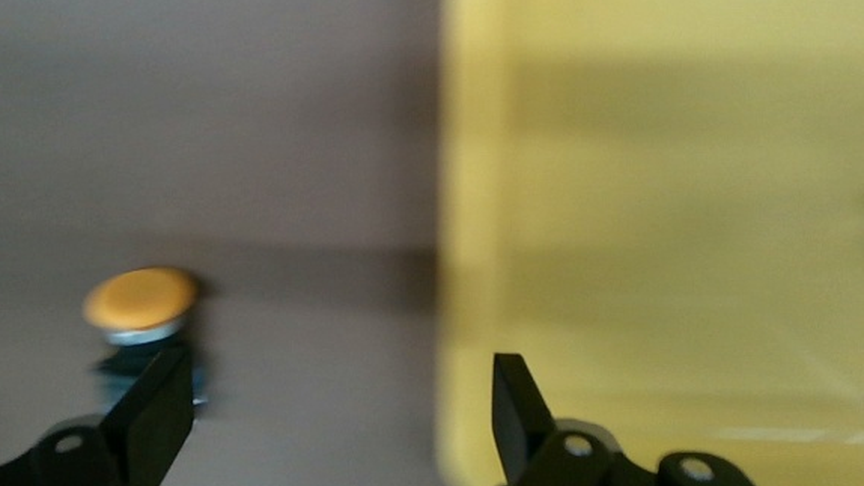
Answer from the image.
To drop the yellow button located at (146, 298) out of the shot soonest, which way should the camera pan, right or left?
Right
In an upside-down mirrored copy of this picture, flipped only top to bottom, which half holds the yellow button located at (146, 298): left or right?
Left
